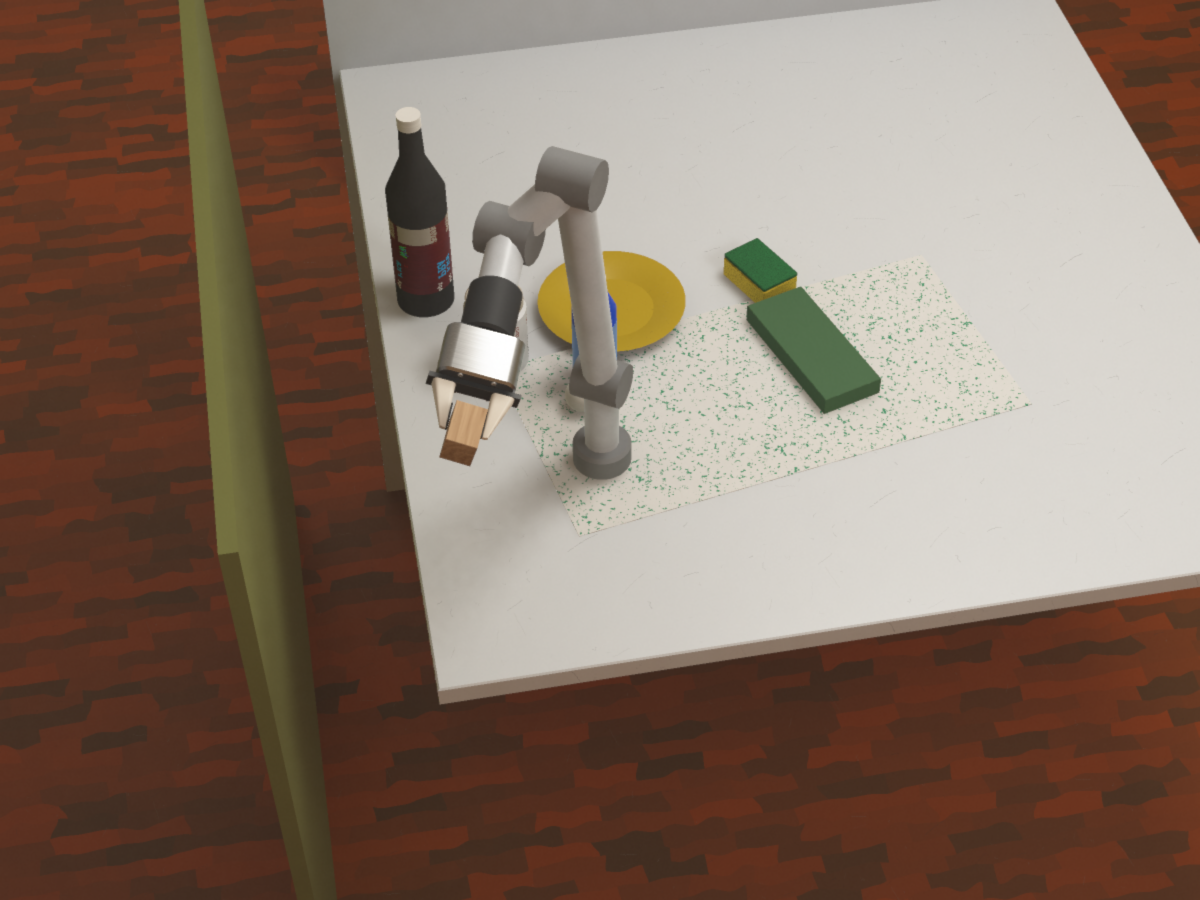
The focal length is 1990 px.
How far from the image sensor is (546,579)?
7.572ft

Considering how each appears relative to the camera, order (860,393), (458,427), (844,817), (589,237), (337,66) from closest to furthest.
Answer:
(458,427), (589,237), (860,393), (337,66), (844,817)

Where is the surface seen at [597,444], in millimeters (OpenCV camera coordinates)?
(-3, -7, 2384)

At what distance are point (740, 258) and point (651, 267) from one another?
11.9 centimetres

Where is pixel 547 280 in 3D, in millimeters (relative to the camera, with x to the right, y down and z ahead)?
(-69, -224, 2632)

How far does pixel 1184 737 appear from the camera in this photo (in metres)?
3.284

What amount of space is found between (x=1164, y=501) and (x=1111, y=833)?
961 millimetres

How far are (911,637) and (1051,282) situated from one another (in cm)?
95.5

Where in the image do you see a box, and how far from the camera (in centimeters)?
(813, 350), 252.4 centimeters

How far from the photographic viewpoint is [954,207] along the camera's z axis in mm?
2755

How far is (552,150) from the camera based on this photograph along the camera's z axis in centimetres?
202.2

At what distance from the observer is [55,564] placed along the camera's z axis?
355.8cm

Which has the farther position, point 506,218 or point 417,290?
point 417,290

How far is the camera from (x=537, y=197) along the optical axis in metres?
2.026

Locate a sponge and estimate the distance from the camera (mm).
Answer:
[758, 271], 2610 mm

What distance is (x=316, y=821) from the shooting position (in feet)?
9.133

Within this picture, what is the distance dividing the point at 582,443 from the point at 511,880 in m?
0.987

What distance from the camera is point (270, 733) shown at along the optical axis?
7.171 ft

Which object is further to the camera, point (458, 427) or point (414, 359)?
point (414, 359)
